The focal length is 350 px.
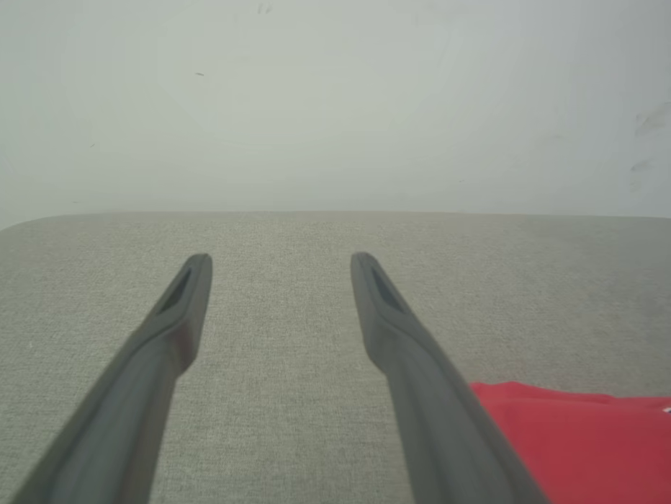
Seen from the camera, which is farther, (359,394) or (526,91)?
(526,91)

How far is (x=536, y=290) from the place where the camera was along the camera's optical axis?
366 millimetres

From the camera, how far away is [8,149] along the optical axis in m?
0.584

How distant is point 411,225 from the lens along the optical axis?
0.478 meters

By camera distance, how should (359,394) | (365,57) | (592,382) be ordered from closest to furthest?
(359,394) → (592,382) → (365,57)

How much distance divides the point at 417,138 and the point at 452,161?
88 millimetres

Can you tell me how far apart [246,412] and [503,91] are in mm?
666

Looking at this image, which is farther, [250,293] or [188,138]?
[188,138]

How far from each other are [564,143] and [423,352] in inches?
31.23

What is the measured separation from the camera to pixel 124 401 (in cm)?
6.0

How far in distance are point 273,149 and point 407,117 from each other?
0.819 feet

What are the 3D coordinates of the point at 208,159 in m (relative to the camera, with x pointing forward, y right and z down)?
(0.636, -0.239, -0.174)

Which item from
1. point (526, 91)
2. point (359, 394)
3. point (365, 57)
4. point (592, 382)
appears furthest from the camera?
point (526, 91)

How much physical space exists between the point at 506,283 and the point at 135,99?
0.627m

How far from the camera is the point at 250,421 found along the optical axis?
0.226 metres

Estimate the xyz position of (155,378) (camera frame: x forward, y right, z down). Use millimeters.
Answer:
(66, -35, 25)

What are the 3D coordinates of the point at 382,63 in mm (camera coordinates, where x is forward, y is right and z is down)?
(586, 78, -315)

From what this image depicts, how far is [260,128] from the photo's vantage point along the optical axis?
0.616m

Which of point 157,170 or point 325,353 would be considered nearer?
point 325,353

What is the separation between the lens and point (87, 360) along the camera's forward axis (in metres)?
0.247

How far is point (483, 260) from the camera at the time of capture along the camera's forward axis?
16.08 inches

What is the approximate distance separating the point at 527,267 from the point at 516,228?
0.104 metres

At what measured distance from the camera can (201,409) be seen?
0.743 feet
